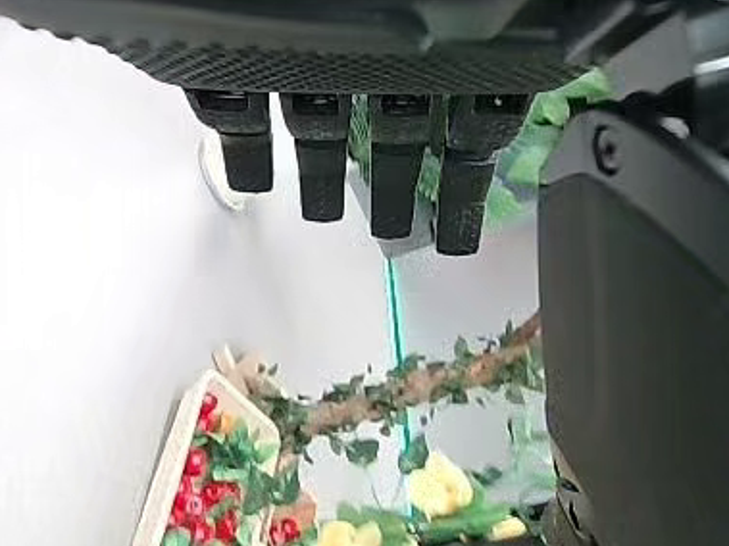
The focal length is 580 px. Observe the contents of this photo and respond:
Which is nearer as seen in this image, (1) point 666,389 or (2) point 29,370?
(1) point 666,389

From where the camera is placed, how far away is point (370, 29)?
2.45 inches

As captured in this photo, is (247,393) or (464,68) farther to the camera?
(247,393)

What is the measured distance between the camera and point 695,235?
64 mm

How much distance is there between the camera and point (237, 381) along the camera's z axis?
1.504 meters

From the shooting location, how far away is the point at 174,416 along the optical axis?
126.5cm

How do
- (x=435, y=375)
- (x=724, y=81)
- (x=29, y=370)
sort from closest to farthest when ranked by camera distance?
(x=724, y=81) → (x=29, y=370) → (x=435, y=375)

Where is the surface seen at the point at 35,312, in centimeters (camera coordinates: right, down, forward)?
(-56.3, 6.7, 99.4)

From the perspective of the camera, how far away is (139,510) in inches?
42.17

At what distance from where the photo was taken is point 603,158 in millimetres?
71

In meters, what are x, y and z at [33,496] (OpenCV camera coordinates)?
(-0.493, 0.335, 0.869)

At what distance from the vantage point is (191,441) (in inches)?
47.83

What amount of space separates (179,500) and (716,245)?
3.996 feet

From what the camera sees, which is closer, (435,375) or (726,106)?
(726,106)

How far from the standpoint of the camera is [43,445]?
916 millimetres

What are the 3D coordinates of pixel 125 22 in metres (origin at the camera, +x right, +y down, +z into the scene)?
(-0.025, -0.027, 0.062)

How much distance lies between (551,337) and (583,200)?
0.085 ft

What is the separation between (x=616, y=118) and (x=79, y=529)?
3.531 ft

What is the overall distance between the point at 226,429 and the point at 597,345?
4.191ft

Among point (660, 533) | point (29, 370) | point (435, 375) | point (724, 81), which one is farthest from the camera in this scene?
point (435, 375)

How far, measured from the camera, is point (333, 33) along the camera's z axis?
63 mm
